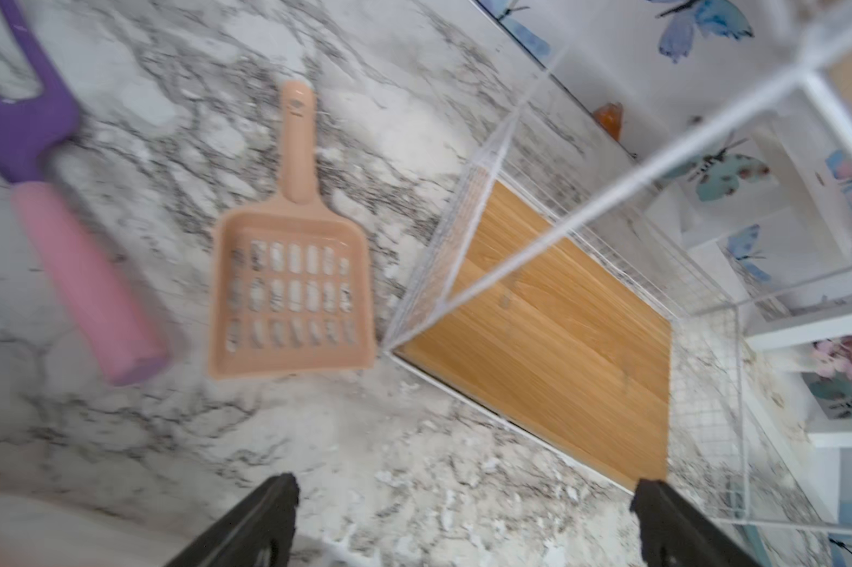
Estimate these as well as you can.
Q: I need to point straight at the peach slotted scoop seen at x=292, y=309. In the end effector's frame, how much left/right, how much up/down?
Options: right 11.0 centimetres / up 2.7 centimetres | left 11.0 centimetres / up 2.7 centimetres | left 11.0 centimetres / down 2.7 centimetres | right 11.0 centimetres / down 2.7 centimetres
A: left 11.0 centimetres / down 2.7 centimetres
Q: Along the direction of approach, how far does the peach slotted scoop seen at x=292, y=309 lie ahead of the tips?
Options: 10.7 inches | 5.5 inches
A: 5.5 inches
